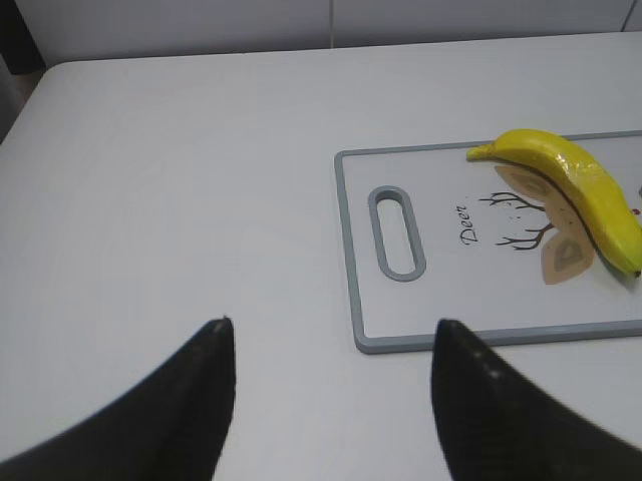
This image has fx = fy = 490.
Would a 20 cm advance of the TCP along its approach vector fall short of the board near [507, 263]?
yes
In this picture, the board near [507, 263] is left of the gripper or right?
right
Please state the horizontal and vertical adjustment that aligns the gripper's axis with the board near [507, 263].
right: 14.9 cm, down: 10.1 cm
